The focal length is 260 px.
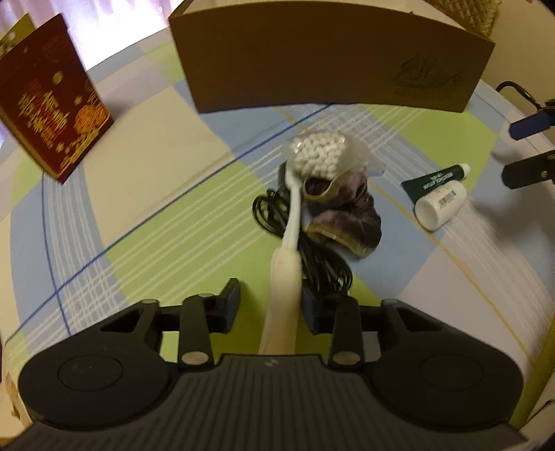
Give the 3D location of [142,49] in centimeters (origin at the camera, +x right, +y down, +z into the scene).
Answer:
(-25.2, -33.5, 37.3)

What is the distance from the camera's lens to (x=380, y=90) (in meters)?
0.237

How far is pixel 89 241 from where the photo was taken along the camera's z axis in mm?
195

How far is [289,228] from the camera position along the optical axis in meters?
0.165

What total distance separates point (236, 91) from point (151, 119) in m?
0.108

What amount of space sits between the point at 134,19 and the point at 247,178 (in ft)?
2.068

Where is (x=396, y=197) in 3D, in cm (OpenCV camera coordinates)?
(10.5, -2.1, 20.0)

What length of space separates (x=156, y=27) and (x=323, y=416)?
0.725 m

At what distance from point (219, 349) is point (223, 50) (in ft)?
0.792

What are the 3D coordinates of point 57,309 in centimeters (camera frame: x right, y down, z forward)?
(-19.5, 8.0, 16.5)

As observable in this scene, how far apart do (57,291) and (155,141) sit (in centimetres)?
18.4

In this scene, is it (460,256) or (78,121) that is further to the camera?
(78,121)

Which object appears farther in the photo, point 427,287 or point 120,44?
point 120,44

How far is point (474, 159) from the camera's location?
21.7cm

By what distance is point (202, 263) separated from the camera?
0.184 meters

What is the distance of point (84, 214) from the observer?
20.9 centimetres

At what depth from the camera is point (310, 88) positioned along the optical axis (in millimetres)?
239

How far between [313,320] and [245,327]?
0.249 feet

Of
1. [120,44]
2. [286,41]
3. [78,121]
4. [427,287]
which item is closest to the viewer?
[427,287]

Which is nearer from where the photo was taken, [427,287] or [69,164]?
[427,287]

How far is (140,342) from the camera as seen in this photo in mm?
62

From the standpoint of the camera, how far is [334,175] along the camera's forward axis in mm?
156

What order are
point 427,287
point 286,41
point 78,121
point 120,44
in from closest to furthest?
point 427,287, point 286,41, point 78,121, point 120,44
